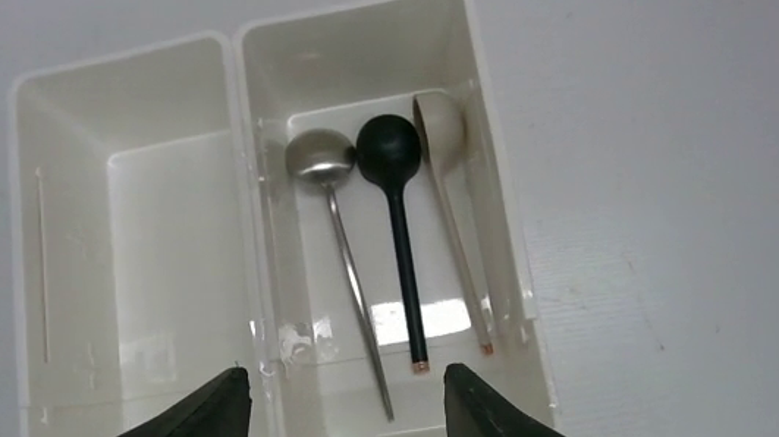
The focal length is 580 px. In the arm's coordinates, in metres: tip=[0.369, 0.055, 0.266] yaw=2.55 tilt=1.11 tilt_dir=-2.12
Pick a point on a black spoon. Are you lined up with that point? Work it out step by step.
Black spoon: pixel (388, 138)
Spot straight below the gripper: (397, 414)
Gap right in the picture ≈ 0.001 m
Gap up in the picture ≈ 0.176 m
Picture right, in the arm's axes = (cos(yaw), sin(yaw)) = (cos(2.55), sin(2.55)) = (-0.830, 0.558)
Picture up, in the arm's axes = (-sin(yaw), cos(yaw)) = (-0.558, -0.830)
Move = gap right × picture right + gap up × picture up = 0.001 × (-0.830, 0.558) + 0.176 × (-0.558, -0.830) = (-0.099, -0.146) m
New position = tip + move = (0.369, 0.055) + (-0.099, -0.146) = (0.270, -0.091) m
Distance to move = √((-0.099)² + (-0.146)²) = 0.176 m
Lined up (within 0.02 m)? 0.176 ≥ 0.02, so no
